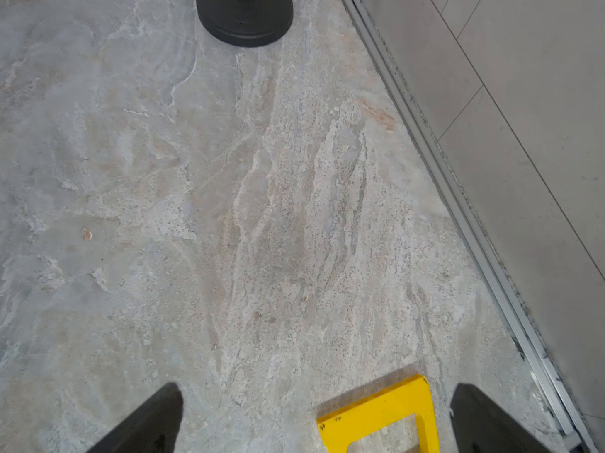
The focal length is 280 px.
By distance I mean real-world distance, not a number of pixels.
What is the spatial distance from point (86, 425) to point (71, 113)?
0.897 feet

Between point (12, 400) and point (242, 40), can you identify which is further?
point (242, 40)

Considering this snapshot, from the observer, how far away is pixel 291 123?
31.9cm

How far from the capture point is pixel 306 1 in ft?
1.263

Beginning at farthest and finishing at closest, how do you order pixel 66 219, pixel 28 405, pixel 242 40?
pixel 242 40 > pixel 66 219 > pixel 28 405

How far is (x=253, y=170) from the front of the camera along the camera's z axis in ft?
0.970

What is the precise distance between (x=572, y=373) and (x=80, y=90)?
0.587 m

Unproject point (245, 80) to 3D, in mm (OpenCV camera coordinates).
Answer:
(-65, -159, 334)

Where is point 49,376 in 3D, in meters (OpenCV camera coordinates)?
(-0.196, 0.109, 0.224)

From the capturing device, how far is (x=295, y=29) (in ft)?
1.203

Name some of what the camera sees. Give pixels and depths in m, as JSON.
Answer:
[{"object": "black round stand", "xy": [244, 10], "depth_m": 0.347}]

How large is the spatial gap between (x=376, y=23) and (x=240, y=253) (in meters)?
0.373

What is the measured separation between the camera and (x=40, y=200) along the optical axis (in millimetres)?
270

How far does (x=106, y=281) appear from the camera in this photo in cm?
25.0

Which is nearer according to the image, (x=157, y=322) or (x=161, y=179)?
(x=157, y=322)

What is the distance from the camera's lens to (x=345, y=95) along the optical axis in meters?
0.338

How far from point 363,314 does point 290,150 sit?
176mm

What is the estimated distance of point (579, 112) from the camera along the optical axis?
0.217 m
